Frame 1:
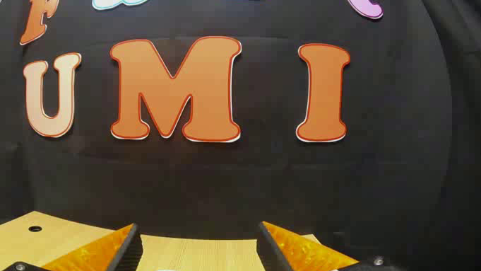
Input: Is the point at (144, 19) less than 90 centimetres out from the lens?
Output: Yes.
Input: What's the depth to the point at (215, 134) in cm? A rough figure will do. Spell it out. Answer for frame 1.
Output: Fifty-seven centimetres.
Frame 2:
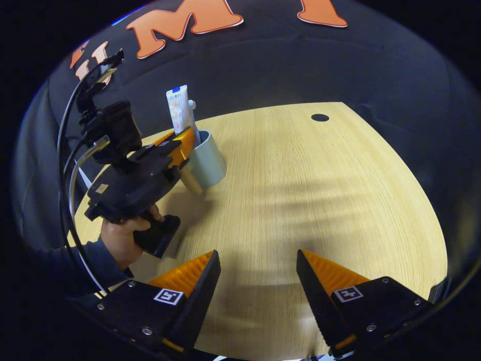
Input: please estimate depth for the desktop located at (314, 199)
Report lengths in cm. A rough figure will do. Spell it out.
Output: Twenty-four centimetres.
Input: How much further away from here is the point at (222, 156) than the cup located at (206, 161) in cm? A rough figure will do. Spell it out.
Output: Ten centimetres.
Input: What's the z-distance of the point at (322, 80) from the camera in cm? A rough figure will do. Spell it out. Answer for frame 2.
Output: Thirty-seven centimetres.
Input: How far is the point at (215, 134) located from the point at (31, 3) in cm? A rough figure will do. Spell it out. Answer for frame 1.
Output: Ninety-eight centimetres.
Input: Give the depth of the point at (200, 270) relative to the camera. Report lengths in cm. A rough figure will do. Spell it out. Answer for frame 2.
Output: Eleven centimetres.
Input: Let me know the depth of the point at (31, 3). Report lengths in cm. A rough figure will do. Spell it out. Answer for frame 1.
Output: Forty-six centimetres.
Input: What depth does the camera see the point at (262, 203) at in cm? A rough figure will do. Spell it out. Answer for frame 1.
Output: Sixty-one centimetres.
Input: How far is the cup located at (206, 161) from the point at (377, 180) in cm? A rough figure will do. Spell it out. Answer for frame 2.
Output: Thirty-one centimetres.
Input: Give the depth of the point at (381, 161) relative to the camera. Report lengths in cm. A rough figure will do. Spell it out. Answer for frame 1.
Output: Sixty-one centimetres.
